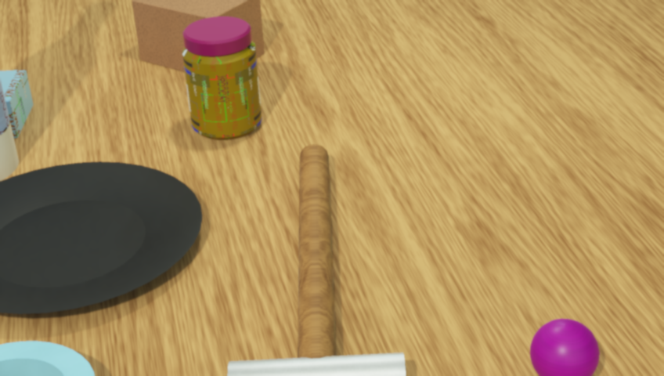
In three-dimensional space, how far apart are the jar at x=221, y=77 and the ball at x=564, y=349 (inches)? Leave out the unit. 16.7
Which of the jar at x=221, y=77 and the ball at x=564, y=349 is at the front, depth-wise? ball
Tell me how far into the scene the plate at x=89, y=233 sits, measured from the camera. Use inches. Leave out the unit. 33.9
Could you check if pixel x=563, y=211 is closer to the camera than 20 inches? Nope.
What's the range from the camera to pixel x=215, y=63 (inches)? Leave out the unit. 37.4
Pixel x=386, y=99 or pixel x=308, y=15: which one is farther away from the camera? pixel x=308, y=15
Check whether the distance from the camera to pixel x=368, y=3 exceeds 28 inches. Yep.
